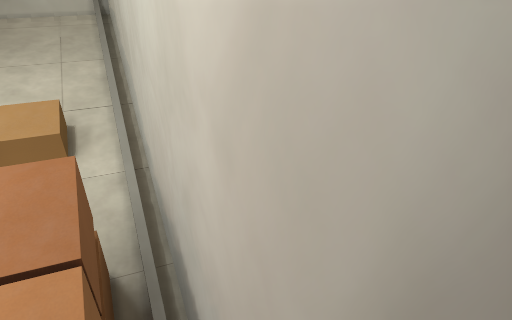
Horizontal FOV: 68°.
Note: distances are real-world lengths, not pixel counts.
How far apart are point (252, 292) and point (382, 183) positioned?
0.34m

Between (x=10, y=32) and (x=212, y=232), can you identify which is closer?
(x=212, y=232)

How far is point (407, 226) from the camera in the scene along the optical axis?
19.4 cm

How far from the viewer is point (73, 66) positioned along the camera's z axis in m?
2.63

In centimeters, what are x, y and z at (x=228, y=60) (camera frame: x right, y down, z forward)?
(-3.0, -11.0, 42.3)

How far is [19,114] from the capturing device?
1914 millimetres

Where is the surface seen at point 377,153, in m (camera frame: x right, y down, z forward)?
(0.066, -0.004, 0.206)

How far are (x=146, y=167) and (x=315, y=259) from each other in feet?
5.87

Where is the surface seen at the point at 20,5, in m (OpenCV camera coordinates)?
(-1.874, -1.229, 3.040)

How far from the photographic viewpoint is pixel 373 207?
0.716ft

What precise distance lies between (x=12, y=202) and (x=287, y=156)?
0.91 metres

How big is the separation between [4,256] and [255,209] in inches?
28.20

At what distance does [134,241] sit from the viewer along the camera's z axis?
1644mm

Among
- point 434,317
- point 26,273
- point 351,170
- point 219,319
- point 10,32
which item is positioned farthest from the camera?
point 10,32

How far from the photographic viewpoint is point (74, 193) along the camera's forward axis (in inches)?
39.29

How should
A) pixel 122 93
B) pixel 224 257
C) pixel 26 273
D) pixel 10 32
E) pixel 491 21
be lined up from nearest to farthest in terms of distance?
pixel 491 21 < pixel 224 257 < pixel 26 273 < pixel 122 93 < pixel 10 32

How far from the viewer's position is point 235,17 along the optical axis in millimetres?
378

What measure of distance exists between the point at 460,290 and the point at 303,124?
15.1cm

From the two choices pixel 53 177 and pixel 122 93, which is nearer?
pixel 53 177

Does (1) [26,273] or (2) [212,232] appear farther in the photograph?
(1) [26,273]

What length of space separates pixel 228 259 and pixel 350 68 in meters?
0.44

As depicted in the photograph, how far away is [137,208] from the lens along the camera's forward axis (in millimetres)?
1550

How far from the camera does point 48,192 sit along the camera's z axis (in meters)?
0.99
